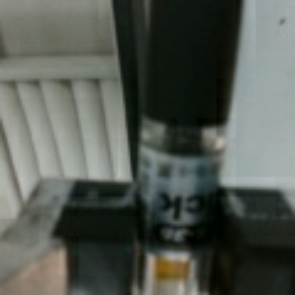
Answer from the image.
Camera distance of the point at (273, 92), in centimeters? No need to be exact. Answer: 23cm.
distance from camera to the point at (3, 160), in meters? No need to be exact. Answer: 0.15m.
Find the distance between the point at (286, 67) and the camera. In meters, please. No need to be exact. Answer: 0.22m.
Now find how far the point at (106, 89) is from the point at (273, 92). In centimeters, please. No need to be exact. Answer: 13cm.
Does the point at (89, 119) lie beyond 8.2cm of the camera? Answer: Yes.
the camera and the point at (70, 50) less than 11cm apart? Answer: No.
